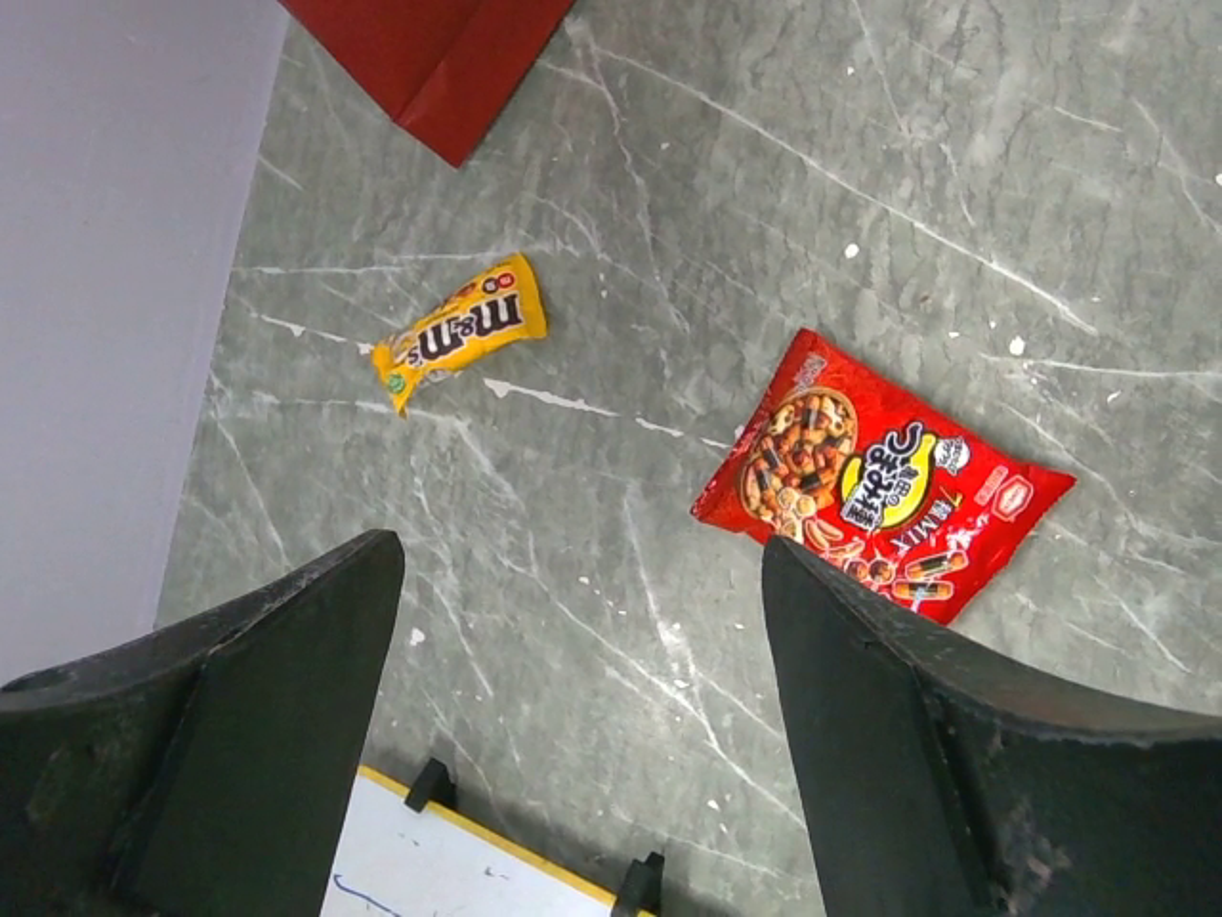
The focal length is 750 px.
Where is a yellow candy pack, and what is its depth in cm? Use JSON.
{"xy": [493, 314], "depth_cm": 46.3}
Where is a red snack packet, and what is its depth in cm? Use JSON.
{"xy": [846, 467], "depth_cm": 35.9}
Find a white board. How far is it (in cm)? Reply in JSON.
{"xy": [405, 864], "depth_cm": 44.7}
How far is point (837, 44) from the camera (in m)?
0.399
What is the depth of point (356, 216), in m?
0.546
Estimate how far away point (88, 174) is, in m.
0.507
